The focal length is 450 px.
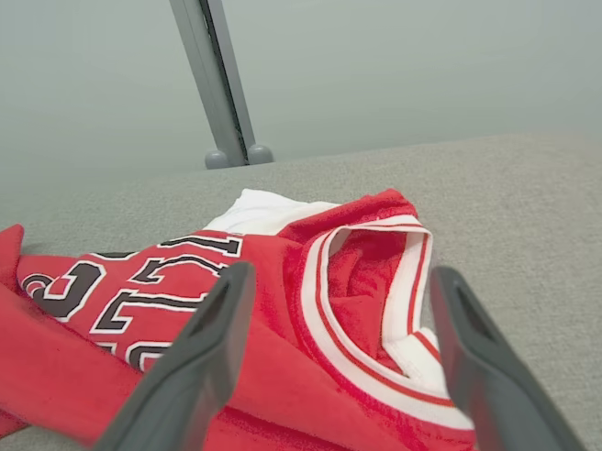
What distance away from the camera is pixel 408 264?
27.1 cm

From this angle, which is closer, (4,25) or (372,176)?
(372,176)

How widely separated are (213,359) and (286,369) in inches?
5.15

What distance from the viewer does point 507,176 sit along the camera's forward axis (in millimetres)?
367

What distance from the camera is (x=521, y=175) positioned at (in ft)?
1.204

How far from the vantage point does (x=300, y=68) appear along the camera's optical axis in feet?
2.192

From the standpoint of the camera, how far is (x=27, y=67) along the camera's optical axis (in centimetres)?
68.2

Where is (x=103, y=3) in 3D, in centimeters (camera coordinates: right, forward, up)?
(-25.7, 62.7, 29.1)

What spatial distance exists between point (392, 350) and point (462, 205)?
163mm

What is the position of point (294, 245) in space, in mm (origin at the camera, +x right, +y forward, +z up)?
(-4, 272, -12)

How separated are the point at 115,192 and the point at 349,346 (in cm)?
32.0

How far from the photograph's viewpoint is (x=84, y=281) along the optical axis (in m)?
0.263

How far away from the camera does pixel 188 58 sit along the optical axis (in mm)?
667

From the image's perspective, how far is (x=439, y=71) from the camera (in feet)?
2.158

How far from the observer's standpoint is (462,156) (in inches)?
16.25

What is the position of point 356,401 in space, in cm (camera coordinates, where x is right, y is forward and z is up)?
(2.5, 19.9, -8.1)

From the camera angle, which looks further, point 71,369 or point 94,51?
point 94,51

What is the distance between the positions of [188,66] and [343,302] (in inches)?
21.31

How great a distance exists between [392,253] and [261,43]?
1.549 ft

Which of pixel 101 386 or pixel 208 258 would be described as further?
pixel 208 258

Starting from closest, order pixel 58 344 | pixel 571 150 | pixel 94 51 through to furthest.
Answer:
pixel 58 344, pixel 571 150, pixel 94 51

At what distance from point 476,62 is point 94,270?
1.945 feet

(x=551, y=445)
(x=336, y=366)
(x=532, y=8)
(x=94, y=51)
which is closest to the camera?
(x=551, y=445)
